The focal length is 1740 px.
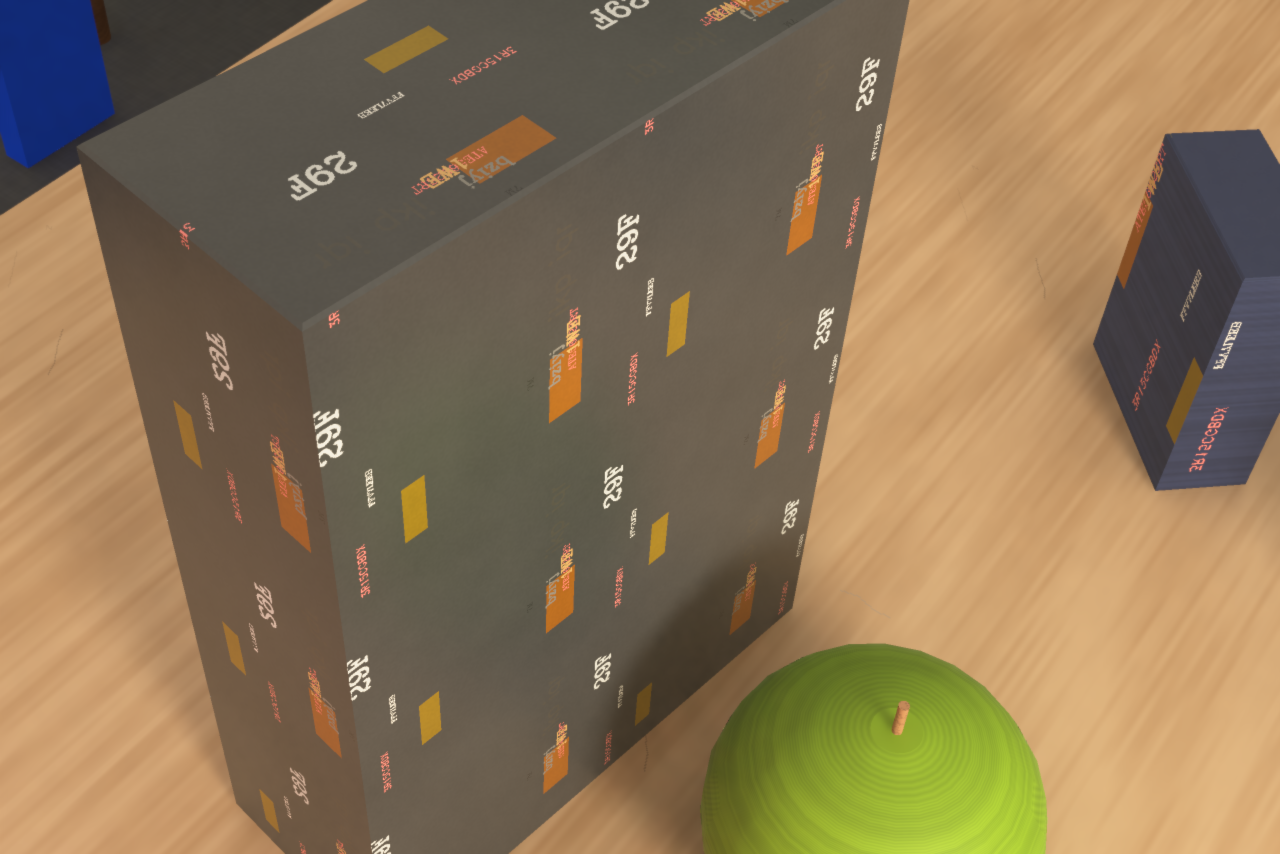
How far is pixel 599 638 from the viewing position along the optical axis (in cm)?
41.6

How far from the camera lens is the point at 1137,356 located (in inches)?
21.65

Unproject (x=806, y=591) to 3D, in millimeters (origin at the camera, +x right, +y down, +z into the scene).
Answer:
(49, 48, 512)

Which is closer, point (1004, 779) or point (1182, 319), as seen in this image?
point (1004, 779)

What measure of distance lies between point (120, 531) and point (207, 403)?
0.217 metres

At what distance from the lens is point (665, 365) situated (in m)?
0.362

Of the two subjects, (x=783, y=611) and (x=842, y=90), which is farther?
(x=783, y=611)

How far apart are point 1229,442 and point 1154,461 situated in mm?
24

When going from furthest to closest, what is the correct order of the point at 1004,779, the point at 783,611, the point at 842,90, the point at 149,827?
the point at 783,611, the point at 149,827, the point at 1004,779, the point at 842,90

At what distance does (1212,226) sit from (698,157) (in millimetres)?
226

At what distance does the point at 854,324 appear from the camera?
1.927 ft

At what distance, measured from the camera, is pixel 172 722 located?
0.472 metres

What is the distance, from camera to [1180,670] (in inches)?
19.66

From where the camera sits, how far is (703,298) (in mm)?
358

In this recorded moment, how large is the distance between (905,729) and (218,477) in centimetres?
16.4

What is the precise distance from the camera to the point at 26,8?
1720mm

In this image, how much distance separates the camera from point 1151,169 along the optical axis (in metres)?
0.650

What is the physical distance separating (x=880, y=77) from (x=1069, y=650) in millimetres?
210

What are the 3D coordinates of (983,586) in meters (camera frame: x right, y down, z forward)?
(0.102, 0.047, 0.516)

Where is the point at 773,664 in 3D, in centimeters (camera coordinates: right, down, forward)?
(3.8, 6.7, 49.4)

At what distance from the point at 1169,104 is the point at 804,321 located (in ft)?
1.113

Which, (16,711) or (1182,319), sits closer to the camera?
(16,711)

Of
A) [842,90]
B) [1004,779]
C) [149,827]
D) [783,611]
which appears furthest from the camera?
[783,611]
